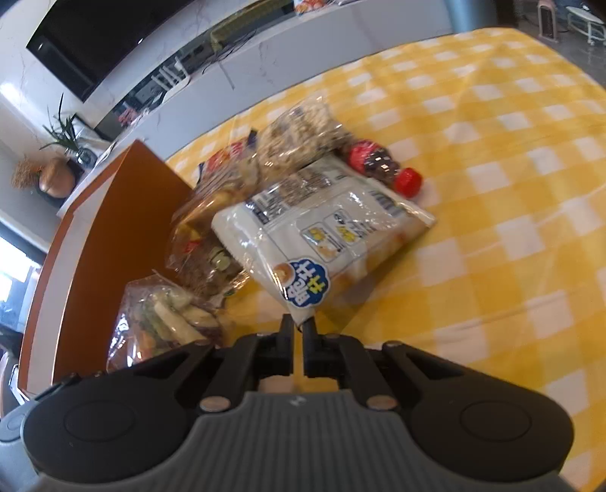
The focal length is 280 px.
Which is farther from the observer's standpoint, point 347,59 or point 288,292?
point 347,59

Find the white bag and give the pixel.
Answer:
[322,235]

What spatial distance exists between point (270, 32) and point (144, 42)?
2.388 feet

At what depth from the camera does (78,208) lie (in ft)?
1.13

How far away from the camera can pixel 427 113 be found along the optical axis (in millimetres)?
235

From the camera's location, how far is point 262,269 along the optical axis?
0.517ft

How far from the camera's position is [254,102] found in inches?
51.18

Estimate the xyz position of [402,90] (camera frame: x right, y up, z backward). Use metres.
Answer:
(0.115, 0.186, -0.267)

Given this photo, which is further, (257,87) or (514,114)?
(257,87)

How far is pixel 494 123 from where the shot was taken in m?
0.19

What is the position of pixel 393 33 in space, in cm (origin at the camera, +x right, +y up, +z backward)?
(43.9, 104.4, -98.3)

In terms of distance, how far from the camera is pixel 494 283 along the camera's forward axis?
0.15 meters

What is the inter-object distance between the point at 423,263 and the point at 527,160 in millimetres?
132

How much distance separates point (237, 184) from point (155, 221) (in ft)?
0.38

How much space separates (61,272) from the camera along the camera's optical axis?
309 mm

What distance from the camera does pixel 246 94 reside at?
125.8 centimetres

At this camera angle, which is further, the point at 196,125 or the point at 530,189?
the point at 196,125

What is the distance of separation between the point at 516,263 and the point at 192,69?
167.1 cm
